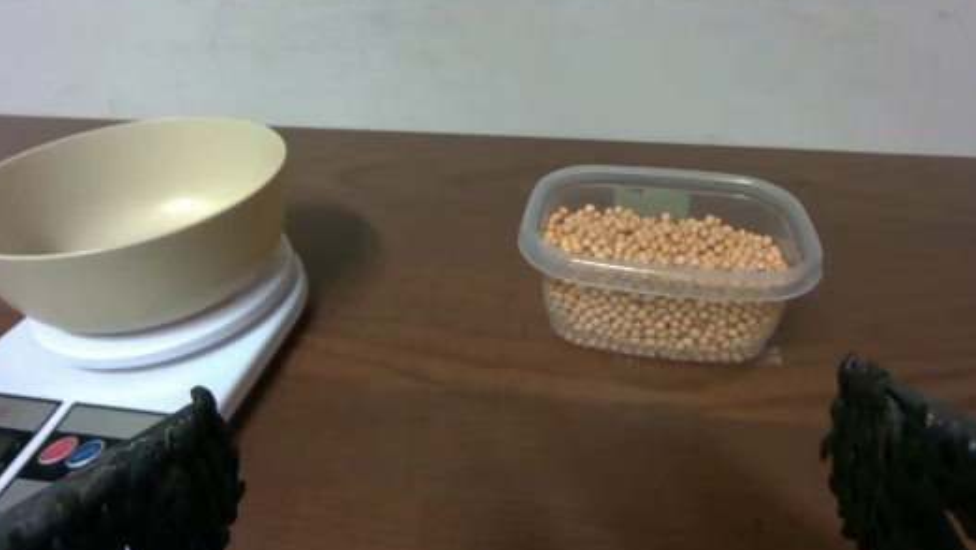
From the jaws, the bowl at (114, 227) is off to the left as seen in the photo.
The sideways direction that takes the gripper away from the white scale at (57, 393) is right.
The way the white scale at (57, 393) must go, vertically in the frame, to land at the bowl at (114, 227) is up.
